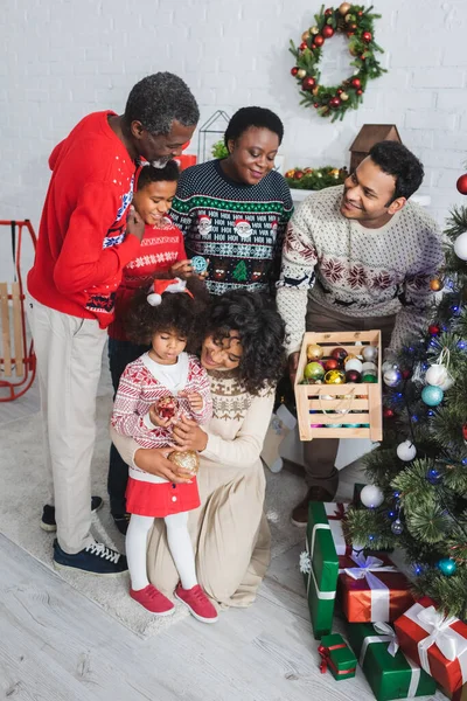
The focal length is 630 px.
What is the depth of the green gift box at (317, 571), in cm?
170.5
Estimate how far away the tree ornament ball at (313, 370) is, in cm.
176.1
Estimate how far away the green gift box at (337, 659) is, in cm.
160.2
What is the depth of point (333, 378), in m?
1.72
